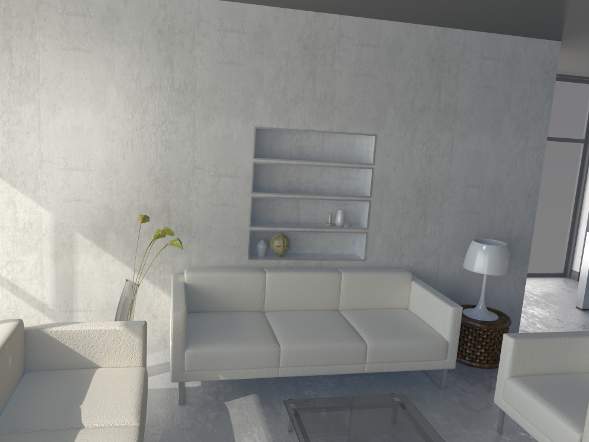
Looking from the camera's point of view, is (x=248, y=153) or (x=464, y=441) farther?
(x=248, y=153)

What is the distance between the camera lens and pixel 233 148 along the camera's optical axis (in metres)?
3.78

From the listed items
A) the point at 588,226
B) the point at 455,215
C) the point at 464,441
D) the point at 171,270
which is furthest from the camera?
the point at 588,226

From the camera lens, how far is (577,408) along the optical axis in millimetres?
2676

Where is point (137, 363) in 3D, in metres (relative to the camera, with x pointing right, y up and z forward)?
(-0.85, -0.77, 2.86)

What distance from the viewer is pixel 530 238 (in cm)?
448

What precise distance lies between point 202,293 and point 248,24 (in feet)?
6.20

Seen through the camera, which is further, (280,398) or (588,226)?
(588,226)

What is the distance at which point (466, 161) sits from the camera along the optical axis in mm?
4210

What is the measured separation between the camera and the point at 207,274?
367cm

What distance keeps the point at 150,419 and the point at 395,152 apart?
8.30ft

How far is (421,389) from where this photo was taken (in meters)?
3.58

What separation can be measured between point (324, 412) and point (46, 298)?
2128 mm

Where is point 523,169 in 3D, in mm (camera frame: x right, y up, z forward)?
(1891, 425, 4341)

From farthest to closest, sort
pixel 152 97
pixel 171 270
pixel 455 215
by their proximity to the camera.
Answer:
pixel 455 215 → pixel 171 270 → pixel 152 97

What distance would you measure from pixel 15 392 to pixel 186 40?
7.77 feet

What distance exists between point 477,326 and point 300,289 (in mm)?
1348

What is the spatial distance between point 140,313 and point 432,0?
9.47 feet

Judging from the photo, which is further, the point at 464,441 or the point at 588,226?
the point at 588,226

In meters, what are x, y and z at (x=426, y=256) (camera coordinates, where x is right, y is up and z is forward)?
(1.08, -0.29, 4.29)

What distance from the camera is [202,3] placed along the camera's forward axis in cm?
355

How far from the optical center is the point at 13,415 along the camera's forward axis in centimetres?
231

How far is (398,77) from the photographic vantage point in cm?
395
